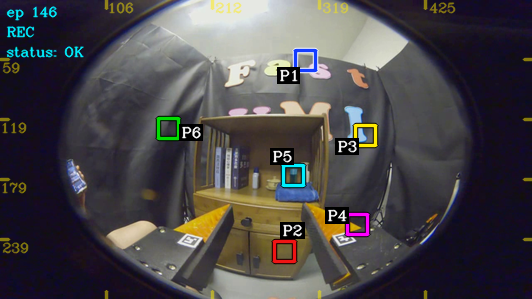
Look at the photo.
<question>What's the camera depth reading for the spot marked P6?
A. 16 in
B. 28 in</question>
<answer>B.</answer>
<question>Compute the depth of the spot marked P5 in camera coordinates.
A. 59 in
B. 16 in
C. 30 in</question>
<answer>C.</answer>
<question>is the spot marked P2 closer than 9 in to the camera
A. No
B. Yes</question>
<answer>A.</answer>
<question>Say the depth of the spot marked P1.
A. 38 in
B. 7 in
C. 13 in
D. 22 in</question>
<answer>A.</answer>
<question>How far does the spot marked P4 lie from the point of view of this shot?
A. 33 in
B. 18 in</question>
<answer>A.</answer>
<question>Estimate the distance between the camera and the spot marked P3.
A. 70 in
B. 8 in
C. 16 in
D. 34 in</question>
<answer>D.</answer>
